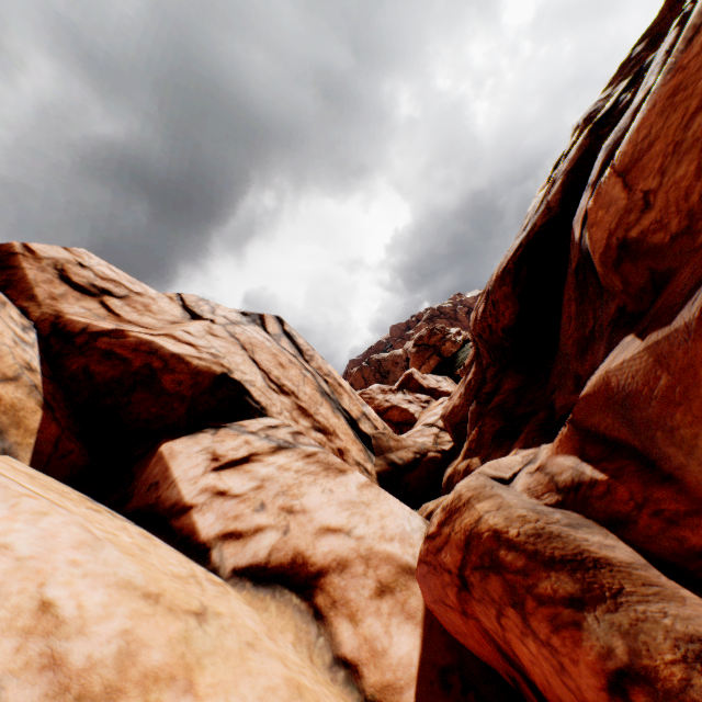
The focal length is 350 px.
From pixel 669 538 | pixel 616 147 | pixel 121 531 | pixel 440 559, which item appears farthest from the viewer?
pixel 616 147

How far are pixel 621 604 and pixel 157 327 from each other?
48.3 feet

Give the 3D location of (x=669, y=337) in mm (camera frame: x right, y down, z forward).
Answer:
(3119, -134, 3436)

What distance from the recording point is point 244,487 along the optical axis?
26.0 feet

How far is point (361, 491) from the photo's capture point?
8.10m

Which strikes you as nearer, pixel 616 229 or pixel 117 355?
pixel 616 229

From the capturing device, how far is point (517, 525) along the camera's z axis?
3863mm

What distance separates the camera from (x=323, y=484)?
8297 millimetres

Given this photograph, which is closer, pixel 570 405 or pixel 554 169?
pixel 570 405

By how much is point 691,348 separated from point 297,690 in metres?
4.65

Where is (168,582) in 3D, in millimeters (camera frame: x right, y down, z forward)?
(-1962, 2493, 3771)

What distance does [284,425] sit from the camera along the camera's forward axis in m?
11.1

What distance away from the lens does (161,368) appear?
34.7 feet

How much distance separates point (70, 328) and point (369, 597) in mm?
11329

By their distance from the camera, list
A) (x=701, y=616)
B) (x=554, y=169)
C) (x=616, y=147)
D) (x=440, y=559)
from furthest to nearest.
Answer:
1. (x=554, y=169)
2. (x=616, y=147)
3. (x=440, y=559)
4. (x=701, y=616)

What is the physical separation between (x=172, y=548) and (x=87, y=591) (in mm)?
3860

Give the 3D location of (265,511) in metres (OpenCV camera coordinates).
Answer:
(-1.76, 3.32, 7.25)

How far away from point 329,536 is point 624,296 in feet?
21.4

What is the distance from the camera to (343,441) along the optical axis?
16.2m

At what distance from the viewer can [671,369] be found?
342 cm

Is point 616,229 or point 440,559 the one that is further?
point 616,229

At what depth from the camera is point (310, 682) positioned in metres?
3.65

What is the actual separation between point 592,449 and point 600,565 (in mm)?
1575
